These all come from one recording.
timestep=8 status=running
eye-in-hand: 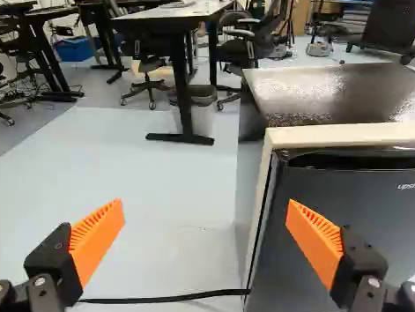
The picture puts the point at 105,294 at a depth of 791 mm.
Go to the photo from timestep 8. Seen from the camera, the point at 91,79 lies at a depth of 2844 mm.
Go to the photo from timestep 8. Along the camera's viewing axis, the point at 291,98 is 453 mm out.
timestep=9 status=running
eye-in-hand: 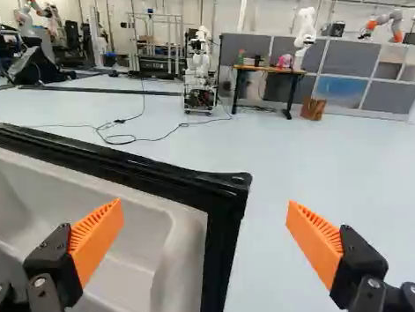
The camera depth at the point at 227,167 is 1897 mm.
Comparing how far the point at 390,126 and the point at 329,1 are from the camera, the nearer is the point at 390,126.
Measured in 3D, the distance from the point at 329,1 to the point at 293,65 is 5687 mm.
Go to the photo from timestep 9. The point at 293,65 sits 3177 mm from the camera.
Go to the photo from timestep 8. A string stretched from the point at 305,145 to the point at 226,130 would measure 1409 mm.
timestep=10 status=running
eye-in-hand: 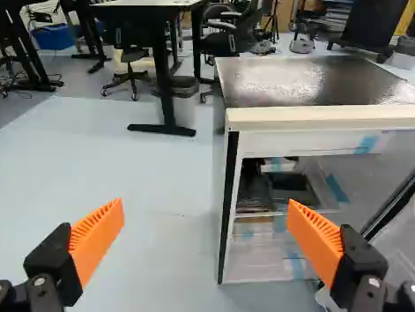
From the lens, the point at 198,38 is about 2128 mm away.
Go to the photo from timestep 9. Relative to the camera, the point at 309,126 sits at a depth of 3151 mm.
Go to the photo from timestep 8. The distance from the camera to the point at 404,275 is 569 mm.
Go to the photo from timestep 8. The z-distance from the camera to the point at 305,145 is 330 mm.
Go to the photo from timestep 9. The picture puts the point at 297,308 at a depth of 862 mm.
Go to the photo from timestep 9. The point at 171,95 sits 4360 mm from the camera.
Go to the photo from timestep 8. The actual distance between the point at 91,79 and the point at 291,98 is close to 3104 mm.
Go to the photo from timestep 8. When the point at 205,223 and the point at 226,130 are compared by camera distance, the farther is the point at 226,130.
